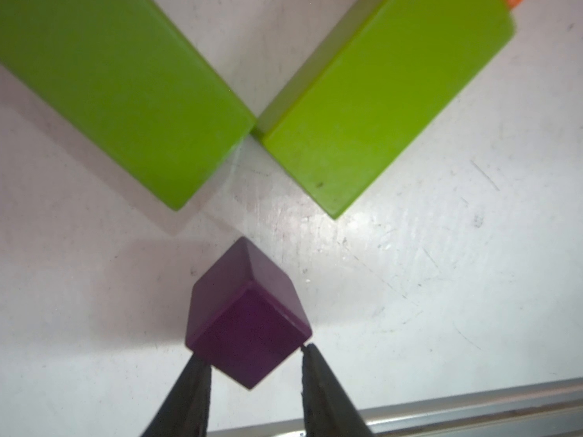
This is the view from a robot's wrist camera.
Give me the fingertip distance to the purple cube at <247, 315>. 27 mm.
